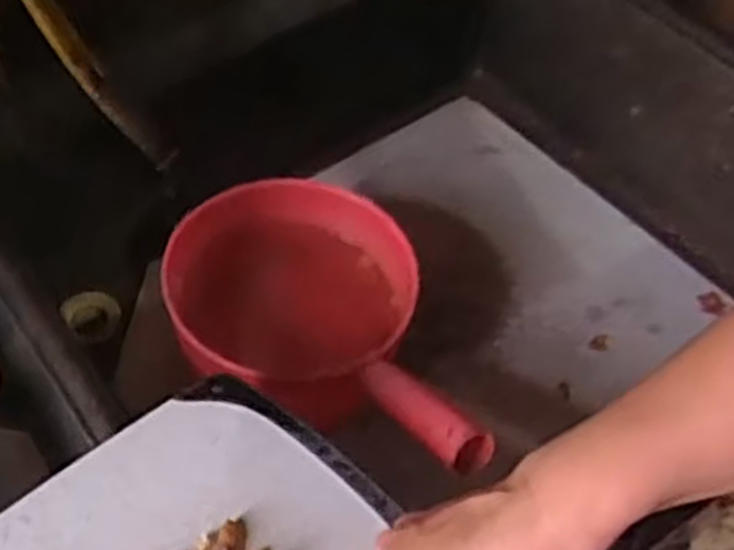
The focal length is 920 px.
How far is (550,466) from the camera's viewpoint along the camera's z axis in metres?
0.408

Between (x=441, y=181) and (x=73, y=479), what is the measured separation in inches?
20.60

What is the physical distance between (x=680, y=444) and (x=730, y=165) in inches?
20.53

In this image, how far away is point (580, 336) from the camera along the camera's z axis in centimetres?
87.0

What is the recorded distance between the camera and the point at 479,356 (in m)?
0.850

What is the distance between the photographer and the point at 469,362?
2.771ft

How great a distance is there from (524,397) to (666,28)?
342 millimetres

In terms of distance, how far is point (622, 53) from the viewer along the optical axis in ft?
3.035

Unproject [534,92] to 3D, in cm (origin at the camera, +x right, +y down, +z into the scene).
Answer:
(16.0, -18.2, 98.7)

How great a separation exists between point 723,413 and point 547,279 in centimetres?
50.9

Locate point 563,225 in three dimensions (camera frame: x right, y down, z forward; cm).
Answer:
(18.2, -4.8, 95.8)

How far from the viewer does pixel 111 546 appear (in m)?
0.545

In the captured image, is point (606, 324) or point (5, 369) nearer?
point (5, 369)

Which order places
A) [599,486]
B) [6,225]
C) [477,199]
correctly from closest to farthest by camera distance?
[599,486] → [6,225] → [477,199]

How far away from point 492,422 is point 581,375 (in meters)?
0.089

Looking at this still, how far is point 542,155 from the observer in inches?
39.39

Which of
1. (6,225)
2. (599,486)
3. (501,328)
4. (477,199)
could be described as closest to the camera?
(599,486)

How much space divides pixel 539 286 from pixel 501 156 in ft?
0.528

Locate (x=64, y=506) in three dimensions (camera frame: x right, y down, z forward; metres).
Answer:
(-0.188, 0.147, 0.555)

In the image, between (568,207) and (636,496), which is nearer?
(636,496)

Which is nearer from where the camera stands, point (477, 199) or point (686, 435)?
point (686, 435)

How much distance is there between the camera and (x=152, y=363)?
0.877 metres

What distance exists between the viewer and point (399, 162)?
965 millimetres
